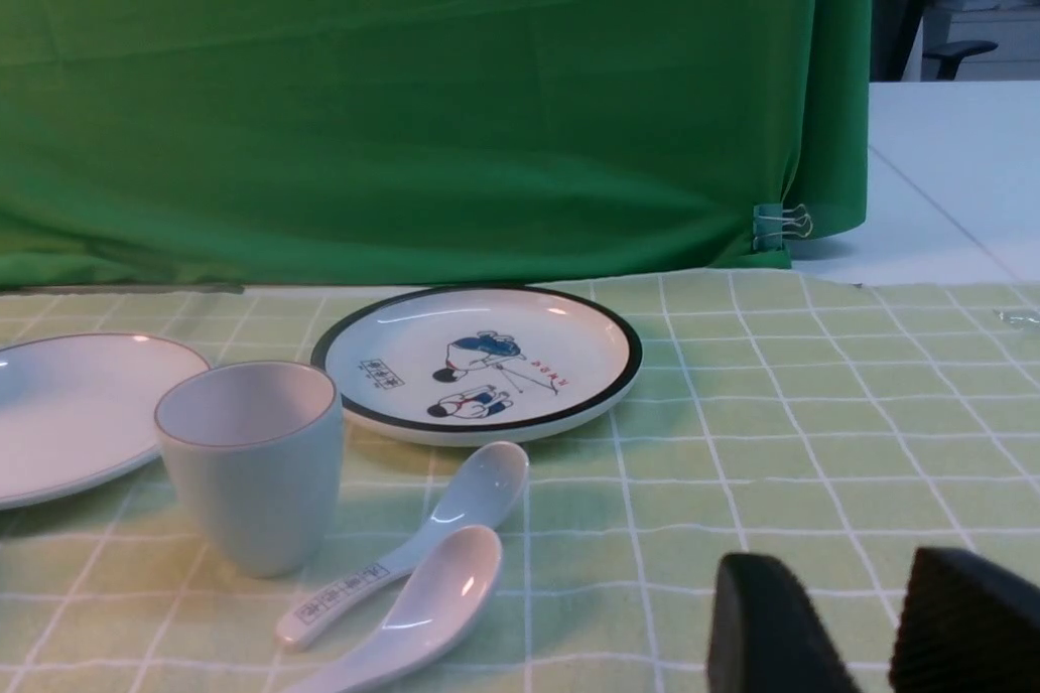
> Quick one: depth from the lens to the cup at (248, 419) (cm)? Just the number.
40.4
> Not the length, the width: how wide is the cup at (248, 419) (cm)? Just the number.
6.5
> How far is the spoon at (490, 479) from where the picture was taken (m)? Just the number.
0.418
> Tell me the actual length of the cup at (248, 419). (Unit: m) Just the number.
0.093
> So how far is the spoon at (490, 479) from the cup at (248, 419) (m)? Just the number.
0.111
